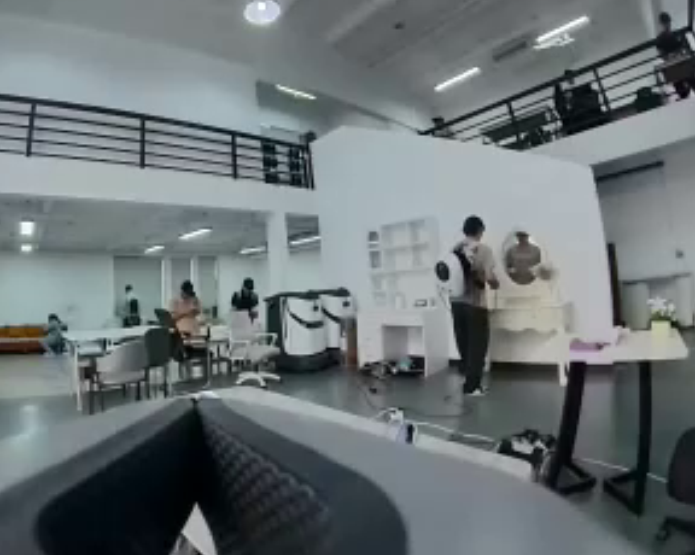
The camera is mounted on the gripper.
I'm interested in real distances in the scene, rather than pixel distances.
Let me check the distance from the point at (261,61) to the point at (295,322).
4.58 m
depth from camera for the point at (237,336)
4.15 m
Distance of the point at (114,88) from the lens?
3.83 m
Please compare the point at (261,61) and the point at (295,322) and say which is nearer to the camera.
The point at (295,322)
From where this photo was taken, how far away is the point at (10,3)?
2.54 m
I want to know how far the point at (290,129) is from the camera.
8.08 m
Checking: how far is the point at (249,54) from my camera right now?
5.51 m
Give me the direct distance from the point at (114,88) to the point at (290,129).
4.71 m
